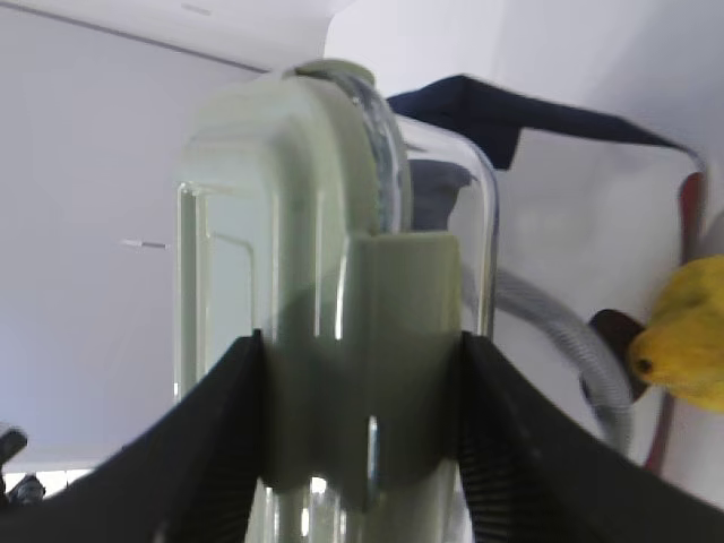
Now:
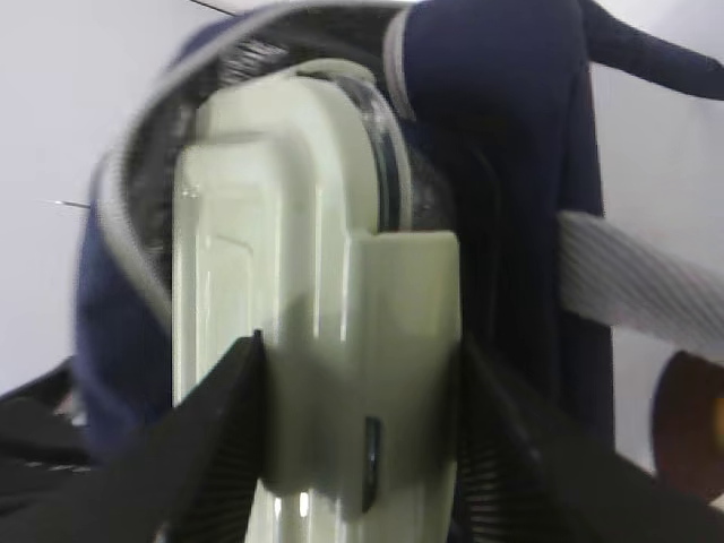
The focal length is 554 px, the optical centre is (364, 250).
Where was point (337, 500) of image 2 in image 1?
moved
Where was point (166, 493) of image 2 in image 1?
on the gripper
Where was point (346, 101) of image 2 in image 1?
moved
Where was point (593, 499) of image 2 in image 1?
on the gripper
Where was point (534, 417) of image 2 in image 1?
on the gripper
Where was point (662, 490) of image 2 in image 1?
on the gripper
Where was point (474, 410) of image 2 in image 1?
on the gripper
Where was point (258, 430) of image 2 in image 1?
on the gripper
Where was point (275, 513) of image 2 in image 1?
moved
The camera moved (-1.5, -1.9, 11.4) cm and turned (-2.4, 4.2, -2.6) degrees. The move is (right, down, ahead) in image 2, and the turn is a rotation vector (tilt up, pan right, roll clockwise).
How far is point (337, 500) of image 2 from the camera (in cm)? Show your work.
In image 1: it moved, so can't triangulate
Estimated depth: about 9.8 cm
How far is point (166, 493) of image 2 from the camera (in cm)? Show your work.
In image 1: it moves with the camera, so can't triangulate
Estimated depth: about 6.4 cm
